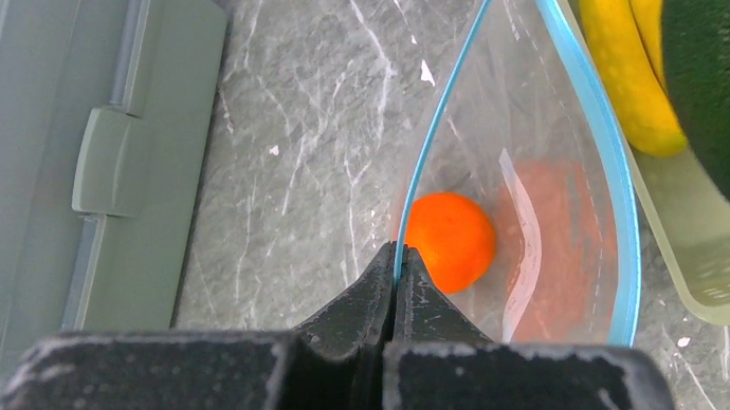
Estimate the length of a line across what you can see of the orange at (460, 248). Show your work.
Physical span: about 7.3 cm
Opposite edges: (424, 196), (480, 277)
Span in pixels = sqrt((480 - 424)^2 + (277 - 196)^2) = 98 px
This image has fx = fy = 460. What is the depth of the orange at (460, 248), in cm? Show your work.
Depth = focal length * physical span / span in pixels = 460 * 7.3 / 98 = 34.3 cm
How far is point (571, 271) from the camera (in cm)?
34.3
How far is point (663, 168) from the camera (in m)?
0.33
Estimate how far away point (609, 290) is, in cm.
33.0
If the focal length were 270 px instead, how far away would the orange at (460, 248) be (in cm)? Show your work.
Depth = focal length * physical span / span in pixels = 270 * 7.3 / 98 = 20.1 cm
